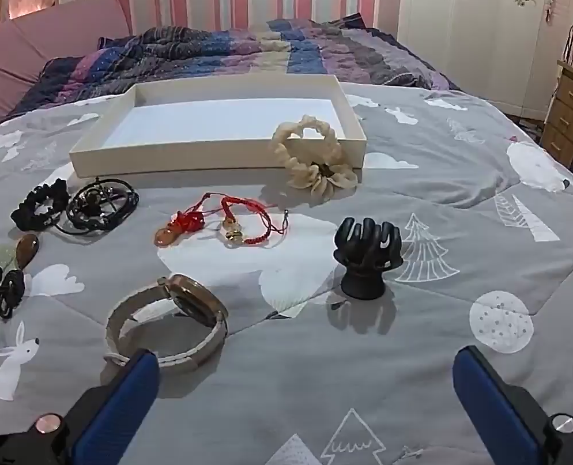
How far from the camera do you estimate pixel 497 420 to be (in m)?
0.070

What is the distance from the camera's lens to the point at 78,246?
10.83 inches

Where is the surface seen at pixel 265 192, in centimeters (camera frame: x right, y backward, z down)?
(-2.0, -33.2, -3.8)

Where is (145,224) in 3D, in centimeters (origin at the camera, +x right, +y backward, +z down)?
(-12.4, -29.6, -0.8)

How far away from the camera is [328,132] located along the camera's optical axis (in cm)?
32.9

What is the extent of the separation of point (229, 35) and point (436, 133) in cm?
195.1

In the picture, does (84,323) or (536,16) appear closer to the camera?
(84,323)

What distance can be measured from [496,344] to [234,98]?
48.3 cm

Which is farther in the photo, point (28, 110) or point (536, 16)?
point (536, 16)

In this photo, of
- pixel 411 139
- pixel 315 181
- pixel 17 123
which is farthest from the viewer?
pixel 17 123

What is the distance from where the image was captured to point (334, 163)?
34.4 cm

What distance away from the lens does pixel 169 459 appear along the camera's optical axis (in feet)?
0.496

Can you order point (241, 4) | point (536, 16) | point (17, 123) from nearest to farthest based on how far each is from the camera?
point (17, 123)
point (536, 16)
point (241, 4)

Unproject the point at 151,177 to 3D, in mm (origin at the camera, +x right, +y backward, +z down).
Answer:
(-141, -352, -58)

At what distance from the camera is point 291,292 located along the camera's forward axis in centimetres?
24.2

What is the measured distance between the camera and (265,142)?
1.121 feet

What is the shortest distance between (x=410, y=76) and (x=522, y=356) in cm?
121.4

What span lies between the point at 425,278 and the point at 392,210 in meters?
0.082

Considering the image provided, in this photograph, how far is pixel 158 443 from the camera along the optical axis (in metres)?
0.157

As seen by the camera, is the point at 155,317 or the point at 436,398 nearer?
the point at 436,398

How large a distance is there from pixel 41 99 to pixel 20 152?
4.300 feet

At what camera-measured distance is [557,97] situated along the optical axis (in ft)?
5.826

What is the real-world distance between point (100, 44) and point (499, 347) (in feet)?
9.507
